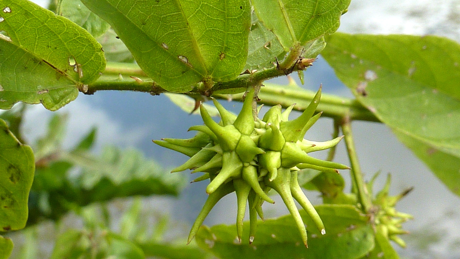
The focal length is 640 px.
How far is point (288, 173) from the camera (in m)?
0.124
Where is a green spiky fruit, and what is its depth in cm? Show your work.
Location: (254, 160)
Edges: (153, 141), (348, 167)
Apparent size = sqrt((348 - 153)**2 + (167 - 141)**2) = 197 px
True size ~ 3.8 cm
Depth = focal length * true size / apparent size = 640 * 3.8 / 197 = 12.3 cm
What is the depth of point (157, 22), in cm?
12.3
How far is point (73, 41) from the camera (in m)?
0.131
